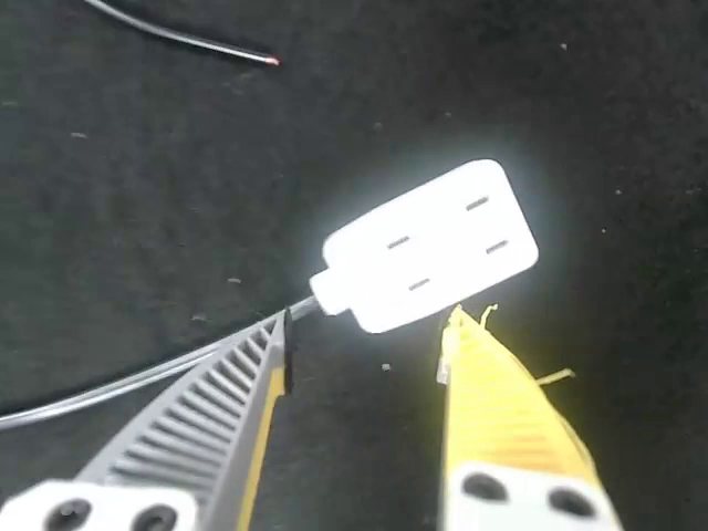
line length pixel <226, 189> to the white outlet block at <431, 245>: 2.5 inches
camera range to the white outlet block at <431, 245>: 5.6 inches
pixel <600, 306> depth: 6.1 inches
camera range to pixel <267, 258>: 6.0 inches
